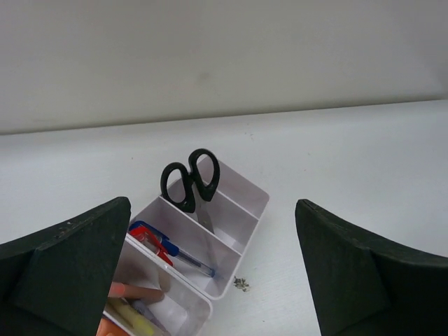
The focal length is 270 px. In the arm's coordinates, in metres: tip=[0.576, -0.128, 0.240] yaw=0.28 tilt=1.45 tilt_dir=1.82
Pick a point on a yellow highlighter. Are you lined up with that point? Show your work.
Yellow highlighter: at (142, 325)
Going straight down, the gripper lands at: (176, 278)
Error right in the picture: about -0.030 m
Error up in the picture: about -0.055 m
Picture right, in the arm's axes = (cos(yaw), sin(yaw)) = (cos(0.28), sin(0.28)) = (0.961, 0.276)
Picture up, in the arm's axes = (-sin(yaw), cos(yaw)) = (-0.276, 0.961)
Move = error right * picture right + error up * picture up = -0.030 * (0.961, 0.276) + (-0.055) * (-0.276, 0.961) = (-0.014, -0.061) m
Goal = tip + move = (0.576, -0.128) + (-0.014, -0.061) = (0.562, -0.189) m
Length of the move = sqrt((-0.014)^2 + (-0.061)^2) = 0.063 m
Lined up (within 0.02 m)? 0.063 >= 0.02, so no
